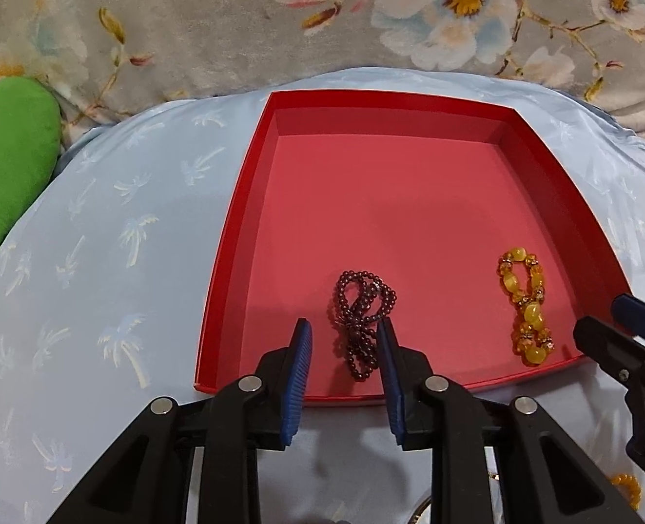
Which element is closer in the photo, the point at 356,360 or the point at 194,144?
the point at 356,360

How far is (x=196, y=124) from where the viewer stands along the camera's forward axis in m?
0.289

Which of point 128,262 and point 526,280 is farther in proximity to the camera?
point 128,262

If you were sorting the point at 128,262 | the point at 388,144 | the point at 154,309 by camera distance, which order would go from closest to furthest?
the point at 154,309 < the point at 128,262 < the point at 388,144

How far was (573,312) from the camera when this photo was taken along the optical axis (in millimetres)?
152

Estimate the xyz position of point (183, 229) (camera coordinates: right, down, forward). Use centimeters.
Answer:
(-10.4, -2.3, 20.7)

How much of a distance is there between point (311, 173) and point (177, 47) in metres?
0.293

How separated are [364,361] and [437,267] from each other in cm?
7.7

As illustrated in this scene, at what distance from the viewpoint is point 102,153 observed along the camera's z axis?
27.9 centimetres

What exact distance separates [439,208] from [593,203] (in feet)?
0.654

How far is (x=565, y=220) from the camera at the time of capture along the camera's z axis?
17.1 centimetres

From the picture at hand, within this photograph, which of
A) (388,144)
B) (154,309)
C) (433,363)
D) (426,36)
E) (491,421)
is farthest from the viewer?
(426,36)

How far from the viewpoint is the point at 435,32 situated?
1.008ft

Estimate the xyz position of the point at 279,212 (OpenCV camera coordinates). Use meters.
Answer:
(-0.031, -0.036, 0.212)

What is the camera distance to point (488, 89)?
0.309 m

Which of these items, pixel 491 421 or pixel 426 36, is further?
pixel 426 36

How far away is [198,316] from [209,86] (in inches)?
14.16

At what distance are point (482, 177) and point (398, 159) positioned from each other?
3.03 inches

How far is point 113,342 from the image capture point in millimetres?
157

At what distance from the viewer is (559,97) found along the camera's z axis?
12.08 inches

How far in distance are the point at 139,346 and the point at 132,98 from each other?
0.401 metres

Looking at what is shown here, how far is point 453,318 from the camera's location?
0.534 ft

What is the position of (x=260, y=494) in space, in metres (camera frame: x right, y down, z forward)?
(-0.032, 0.113, 0.111)
